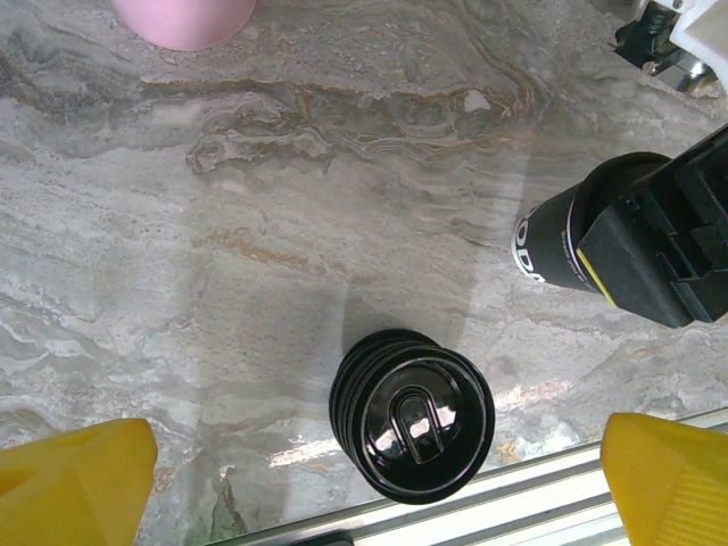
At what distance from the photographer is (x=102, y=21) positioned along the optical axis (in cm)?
31.3

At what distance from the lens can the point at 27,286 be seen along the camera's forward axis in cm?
30.4

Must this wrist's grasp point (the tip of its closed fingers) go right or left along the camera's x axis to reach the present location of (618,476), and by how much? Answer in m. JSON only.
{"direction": "right", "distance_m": 0.048}

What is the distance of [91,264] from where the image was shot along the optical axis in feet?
1.02

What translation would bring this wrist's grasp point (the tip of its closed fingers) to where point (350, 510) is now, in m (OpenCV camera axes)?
(-0.016, 0.145, 0.245)

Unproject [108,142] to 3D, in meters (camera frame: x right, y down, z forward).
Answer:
(-0.185, -0.093, 0.313)

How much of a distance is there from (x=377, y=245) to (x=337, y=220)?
3.6 centimetres

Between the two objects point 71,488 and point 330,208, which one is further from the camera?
point 330,208

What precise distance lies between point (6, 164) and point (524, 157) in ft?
1.25

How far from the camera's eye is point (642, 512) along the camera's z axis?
0.265 ft

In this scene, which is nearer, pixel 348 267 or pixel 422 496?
pixel 422 496

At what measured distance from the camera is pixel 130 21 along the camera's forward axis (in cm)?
30.2

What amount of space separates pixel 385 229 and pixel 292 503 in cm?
21.7

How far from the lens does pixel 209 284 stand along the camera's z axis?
32.3 centimetres

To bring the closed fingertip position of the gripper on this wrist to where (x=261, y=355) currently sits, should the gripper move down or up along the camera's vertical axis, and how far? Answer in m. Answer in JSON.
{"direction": "down", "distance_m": 0.025}

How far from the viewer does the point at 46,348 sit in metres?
0.30

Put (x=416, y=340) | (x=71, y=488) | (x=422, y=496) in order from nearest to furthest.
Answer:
(x=71, y=488)
(x=422, y=496)
(x=416, y=340)

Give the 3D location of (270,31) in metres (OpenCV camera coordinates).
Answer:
(-0.074, -0.181, 0.331)

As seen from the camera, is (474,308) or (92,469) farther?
(474,308)

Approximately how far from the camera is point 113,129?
314 millimetres

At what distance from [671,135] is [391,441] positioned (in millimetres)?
352

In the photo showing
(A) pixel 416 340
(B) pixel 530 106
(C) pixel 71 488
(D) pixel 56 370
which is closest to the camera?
(C) pixel 71 488

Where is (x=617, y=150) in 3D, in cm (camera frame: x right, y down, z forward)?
(21.0, -10.4, 37.5)

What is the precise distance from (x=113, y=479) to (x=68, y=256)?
28.5cm

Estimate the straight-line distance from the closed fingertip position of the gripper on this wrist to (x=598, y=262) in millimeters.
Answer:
172

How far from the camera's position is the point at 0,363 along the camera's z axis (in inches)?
11.85

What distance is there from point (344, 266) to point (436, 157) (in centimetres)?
11.2
